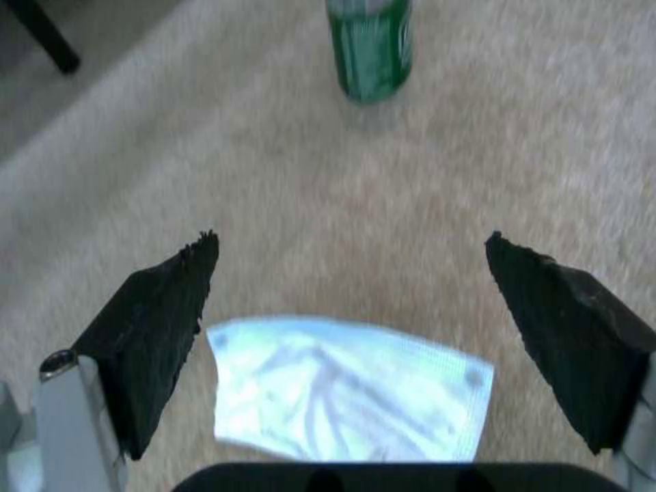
Operator: Can the camera see the green container right now?
Robot: Yes
